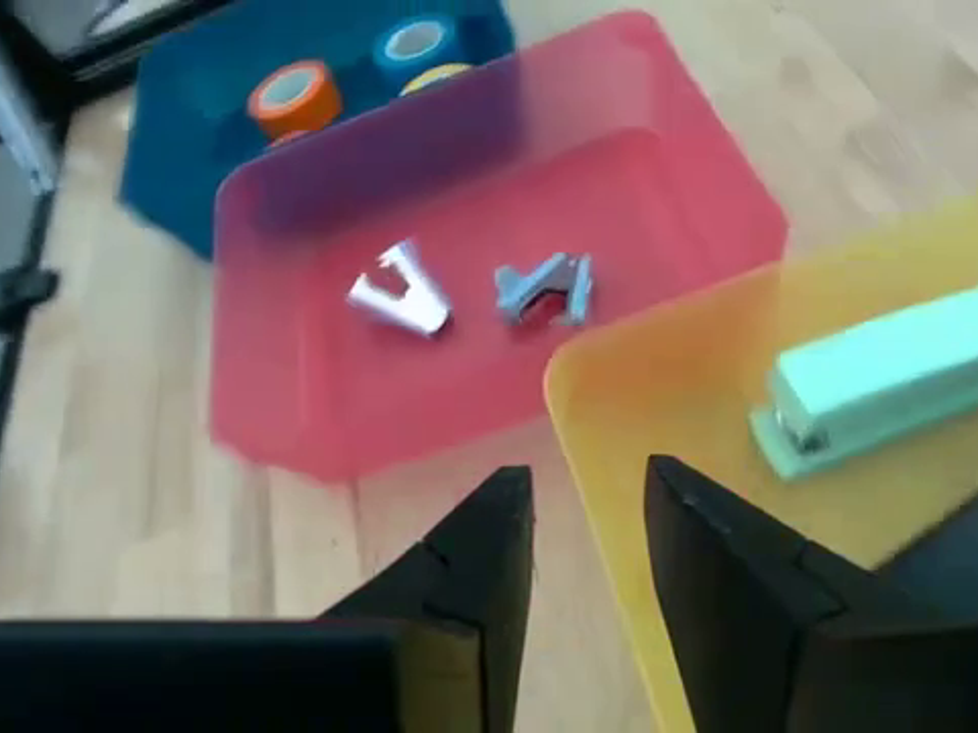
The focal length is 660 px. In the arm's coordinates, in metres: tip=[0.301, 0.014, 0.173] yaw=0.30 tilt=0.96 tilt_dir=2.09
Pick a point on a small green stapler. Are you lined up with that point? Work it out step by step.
Small green stapler: pixel (952, 353)
Where the gripper would land, going straight down: (686, 657)
Gap right in the picture ≈ 0.108 m
Gap up in the picture ≈ 0.088 m
Picture right, in the arm's axes = (cos(yaw), sin(yaw)) = (cos(0.30), sin(0.30)) = (0.955, 0.296)
Picture up, in the arm's axes = (-sin(yaw), cos(yaw)) = (-0.296, 0.955)
Move = gap right × picture right + gap up × picture up = 0.108 × (0.955, 0.296) + 0.088 × (-0.296, 0.955) = (0.077, 0.116) m
Target = tip + move = (0.301, 0.014) + (0.077, 0.116) = (0.378, 0.130) m
Length of the move = √(0.077² + 0.116²) = 0.139 m
Lined up (within 0.02 m)? 0.139 ≥ 0.02, so no
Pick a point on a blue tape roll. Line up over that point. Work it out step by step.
Blue tape roll: pixel (418, 43)
Where the gripper would land, going straight down: (686, 657)
Gap right in the picture ≈ -0.132 m
Gap up in the picture ≈ 0.404 m
Picture right, in the arm's axes = (cos(yaw), sin(yaw)) = (cos(0.30), sin(0.30)) = (0.955, 0.296)
Picture up, in the arm's axes = (-sin(yaw), cos(yaw)) = (-0.296, 0.955)
Move = gap right × picture right + gap up × picture up = -0.132 × (0.955, 0.296) + 0.404 × (-0.296, 0.955) = (-0.246, 0.347) m
Target = tip + move = (0.301, 0.014) + (-0.246, 0.347) = (0.055, 0.361) m
Length of the move = √((-0.246)² + 0.347²) = 0.425 m
Lined up before moving (within 0.02 m)? 0.425 ≥ 0.02, so no
